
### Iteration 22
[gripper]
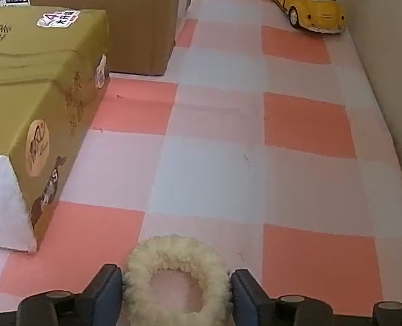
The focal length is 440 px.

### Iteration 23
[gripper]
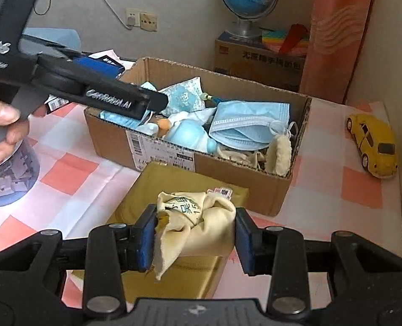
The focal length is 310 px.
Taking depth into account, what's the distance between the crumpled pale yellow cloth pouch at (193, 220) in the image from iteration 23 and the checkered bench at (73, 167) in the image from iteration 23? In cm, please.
27.4 cm
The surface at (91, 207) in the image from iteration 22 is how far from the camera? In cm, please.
20.7 cm
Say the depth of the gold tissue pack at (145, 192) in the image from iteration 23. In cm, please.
26.0 cm
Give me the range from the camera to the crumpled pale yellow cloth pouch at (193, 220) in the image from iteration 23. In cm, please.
13.5 cm
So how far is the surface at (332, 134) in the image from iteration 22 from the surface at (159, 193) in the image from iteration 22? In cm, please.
11.5 cm
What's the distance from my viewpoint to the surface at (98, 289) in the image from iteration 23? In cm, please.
6.3 cm
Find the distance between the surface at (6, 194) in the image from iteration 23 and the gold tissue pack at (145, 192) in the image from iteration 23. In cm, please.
18.1 cm
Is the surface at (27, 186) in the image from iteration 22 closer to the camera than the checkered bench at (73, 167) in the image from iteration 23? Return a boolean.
true
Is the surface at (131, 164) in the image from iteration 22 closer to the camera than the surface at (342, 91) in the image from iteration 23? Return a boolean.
true
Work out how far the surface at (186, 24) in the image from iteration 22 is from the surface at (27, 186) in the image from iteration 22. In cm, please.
24.3 cm
